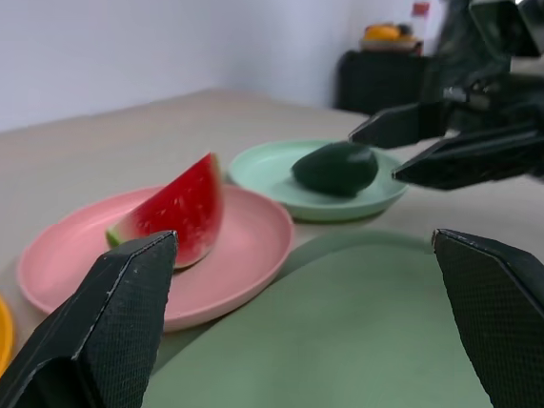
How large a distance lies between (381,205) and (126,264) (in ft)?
1.03

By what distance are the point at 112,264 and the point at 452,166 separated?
0.572 feet

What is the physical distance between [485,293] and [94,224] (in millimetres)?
333

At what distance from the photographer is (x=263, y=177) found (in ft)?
1.46

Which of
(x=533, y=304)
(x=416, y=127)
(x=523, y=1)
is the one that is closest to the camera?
(x=533, y=304)

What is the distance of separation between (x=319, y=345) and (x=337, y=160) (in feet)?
0.68

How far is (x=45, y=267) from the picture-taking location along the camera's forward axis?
27.5 centimetres

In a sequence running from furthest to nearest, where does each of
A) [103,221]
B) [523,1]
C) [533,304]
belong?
[103,221] > [523,1] > [533,304]

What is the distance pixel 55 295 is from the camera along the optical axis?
0.25 meters

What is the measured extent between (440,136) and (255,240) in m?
0.16

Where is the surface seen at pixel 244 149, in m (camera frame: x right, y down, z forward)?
(-0.041, -0.082, 0.564)

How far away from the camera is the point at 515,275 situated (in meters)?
0.07

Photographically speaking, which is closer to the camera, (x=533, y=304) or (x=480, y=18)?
(x=533, y=304)

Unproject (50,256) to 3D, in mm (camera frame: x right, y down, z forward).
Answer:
(-173, 41, 288)

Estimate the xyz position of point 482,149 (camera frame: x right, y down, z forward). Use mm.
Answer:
(107, -28, 188)

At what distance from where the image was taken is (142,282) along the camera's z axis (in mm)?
76

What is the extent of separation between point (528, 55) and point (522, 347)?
20.6 cm

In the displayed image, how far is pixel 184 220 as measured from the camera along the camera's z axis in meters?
0.28

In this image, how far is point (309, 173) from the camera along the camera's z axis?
400 millimetres

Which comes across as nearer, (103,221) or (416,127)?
(416,127)

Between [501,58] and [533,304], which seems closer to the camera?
[533,304]

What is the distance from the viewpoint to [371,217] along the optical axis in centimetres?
36.2

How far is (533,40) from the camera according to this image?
19.9 centimetres
